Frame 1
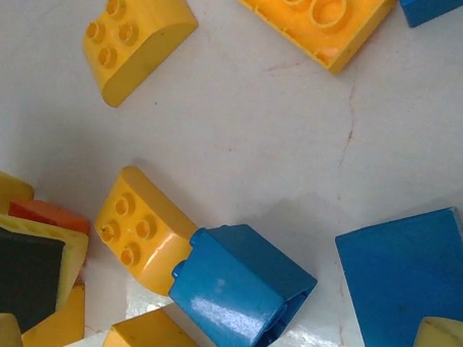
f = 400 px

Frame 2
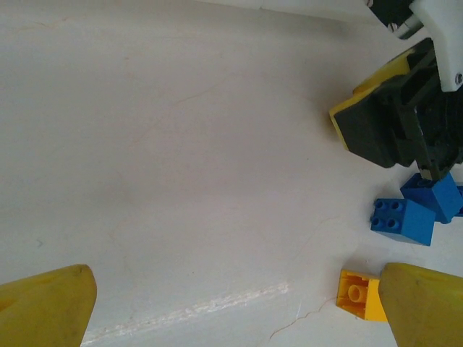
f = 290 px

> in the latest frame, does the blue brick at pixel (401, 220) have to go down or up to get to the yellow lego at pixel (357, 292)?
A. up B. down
B. down
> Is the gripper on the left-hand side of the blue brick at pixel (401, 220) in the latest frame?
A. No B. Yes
B. Yes
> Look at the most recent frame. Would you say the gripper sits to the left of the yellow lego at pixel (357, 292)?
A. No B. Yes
B. Yes
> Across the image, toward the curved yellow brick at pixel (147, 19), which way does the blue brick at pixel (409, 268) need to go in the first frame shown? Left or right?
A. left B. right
A. left
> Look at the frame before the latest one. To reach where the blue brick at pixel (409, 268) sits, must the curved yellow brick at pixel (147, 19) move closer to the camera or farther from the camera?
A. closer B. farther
A. closer
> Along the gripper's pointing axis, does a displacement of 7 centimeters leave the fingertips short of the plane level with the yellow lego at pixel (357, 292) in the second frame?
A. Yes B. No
A. Yes
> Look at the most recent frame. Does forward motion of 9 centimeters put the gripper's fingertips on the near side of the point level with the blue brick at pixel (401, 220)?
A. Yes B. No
A. Yes
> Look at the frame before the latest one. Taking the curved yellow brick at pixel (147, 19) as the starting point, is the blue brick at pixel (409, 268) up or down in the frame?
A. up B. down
B. down
